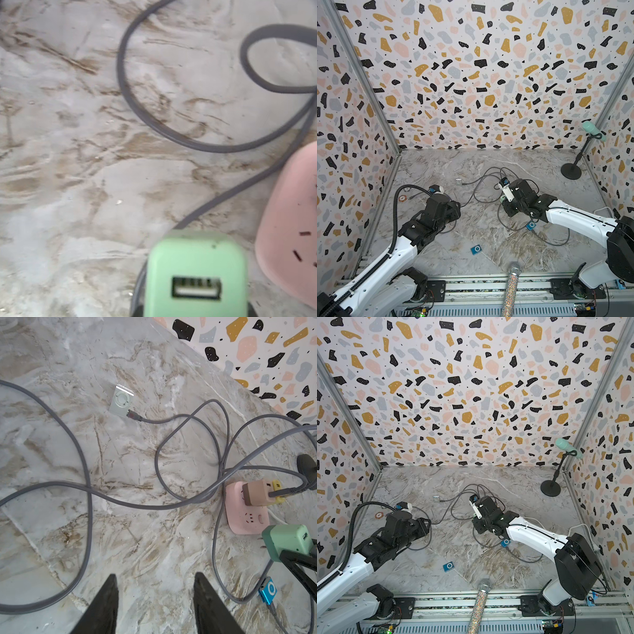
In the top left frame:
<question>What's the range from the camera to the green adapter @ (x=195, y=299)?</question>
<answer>Close to 7.2 centimetres.</answer>
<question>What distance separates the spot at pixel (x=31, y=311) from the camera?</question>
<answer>The camera is 21.2 centimetres from the spot at pixel (x=31, y=311).</answer>
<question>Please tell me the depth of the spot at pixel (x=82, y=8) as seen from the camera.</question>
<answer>Close to 25.9 centimetres.</answer>
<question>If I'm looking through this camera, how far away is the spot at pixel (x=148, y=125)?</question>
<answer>22.4 centimetres.</answer>
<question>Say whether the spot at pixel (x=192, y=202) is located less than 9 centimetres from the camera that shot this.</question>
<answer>no</answer>
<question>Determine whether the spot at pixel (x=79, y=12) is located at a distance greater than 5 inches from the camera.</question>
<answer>yes</answer>
